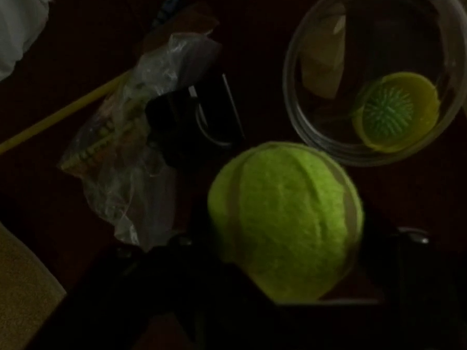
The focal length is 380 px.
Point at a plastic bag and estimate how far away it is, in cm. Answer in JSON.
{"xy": [122, 170], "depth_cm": 26.2}
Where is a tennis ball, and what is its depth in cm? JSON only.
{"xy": [284, 209], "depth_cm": 13.2}
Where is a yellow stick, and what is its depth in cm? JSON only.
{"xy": [108, 86], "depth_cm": 29.3}
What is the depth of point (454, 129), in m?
0.316
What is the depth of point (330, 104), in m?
0.296
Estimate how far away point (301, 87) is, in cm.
28.7
